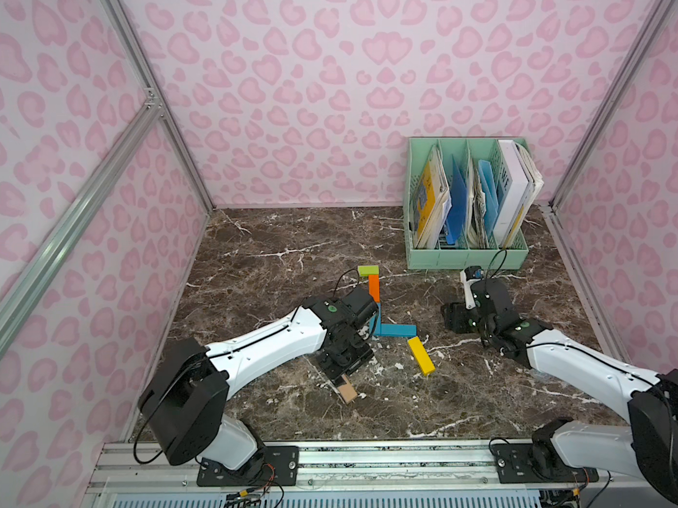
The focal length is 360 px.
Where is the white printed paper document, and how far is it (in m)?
(430, 215), 0.978 m
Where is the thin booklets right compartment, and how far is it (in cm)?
(521, 217), 99.2 cm
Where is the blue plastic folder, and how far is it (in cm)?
(454, 233), 114.4 cm
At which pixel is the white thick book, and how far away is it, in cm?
(518, 203), 96.7 cm
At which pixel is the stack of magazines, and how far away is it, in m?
(476, 233), 1.028 m
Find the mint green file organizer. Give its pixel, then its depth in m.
(467, 204), 0.958 m
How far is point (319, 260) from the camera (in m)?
1.096
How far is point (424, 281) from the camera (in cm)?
104.1
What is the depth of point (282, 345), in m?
0.518
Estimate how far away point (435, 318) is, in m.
0.970
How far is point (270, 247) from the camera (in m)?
1.130
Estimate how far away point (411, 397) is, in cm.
84.1
